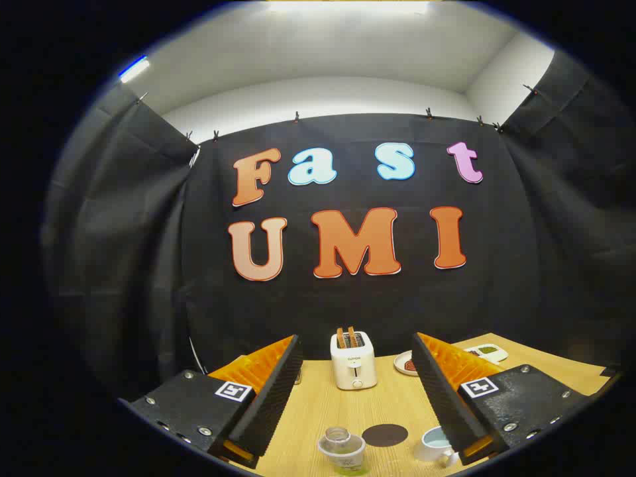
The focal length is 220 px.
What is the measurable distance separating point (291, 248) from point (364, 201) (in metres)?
0.357

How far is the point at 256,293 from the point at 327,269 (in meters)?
0.309

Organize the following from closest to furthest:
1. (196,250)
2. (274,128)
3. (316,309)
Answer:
(316,309) < (196,250) < (274,128)

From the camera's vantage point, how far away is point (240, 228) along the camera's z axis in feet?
2.897

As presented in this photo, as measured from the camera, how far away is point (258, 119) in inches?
45.55

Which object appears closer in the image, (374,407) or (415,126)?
(374,407)

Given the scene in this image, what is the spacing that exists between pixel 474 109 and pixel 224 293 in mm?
2176

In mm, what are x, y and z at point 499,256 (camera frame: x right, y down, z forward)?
(807, 84, 726)

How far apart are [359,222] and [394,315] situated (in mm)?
428

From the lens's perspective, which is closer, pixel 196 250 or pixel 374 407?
pixel 374 407

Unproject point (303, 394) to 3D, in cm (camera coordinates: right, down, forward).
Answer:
(-6.4, 47.3, 43.6)

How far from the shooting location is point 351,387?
43.7 centimetres

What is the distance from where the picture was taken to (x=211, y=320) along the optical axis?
804mm

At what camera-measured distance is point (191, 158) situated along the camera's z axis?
105.5 cm

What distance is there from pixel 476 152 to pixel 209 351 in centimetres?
176.8

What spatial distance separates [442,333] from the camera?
0.686 metres

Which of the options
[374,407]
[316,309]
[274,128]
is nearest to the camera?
[374,407]

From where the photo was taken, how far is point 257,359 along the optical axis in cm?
10.5

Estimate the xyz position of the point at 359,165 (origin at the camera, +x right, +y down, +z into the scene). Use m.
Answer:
(0.170, -0.366, 0.890)

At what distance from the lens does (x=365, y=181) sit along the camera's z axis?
34.10 inches

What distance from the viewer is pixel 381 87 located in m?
1.161

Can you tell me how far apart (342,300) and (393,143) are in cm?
84.4

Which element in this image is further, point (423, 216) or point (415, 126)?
point (415, 126)
